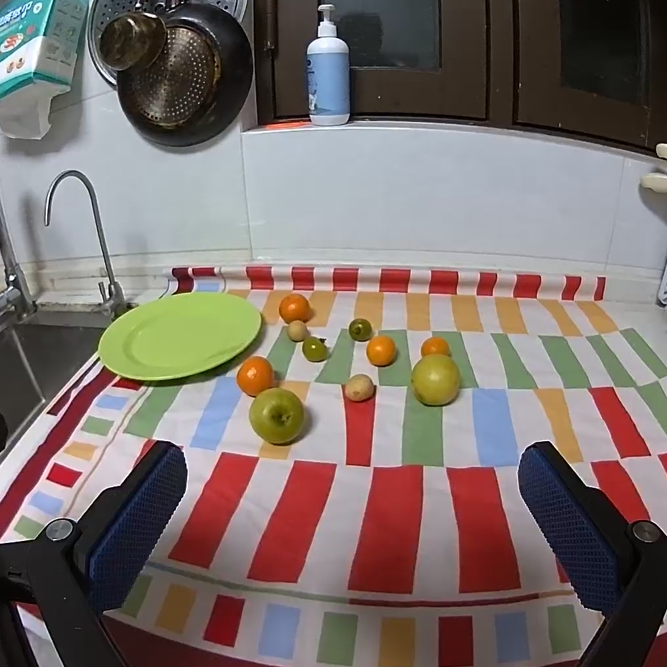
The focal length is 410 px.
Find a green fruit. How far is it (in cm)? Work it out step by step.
Position in the image: (436, 374)
Opposite edges: (435, 354), (435, 406)
Span in pixels = 406 - 354 = 52 px
True span ~ 5.0 cm
Depth = focal length * true span / span in pixels = 410 * 5.0 / 52 = 39.4 cm
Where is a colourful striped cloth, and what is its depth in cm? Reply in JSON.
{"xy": [355, 557], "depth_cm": 25.1}
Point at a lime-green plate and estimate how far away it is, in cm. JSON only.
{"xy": [191, 332], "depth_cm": 50.9}
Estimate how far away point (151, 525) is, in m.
0.082
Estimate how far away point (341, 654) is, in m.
0.186
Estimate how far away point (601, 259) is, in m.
0.576
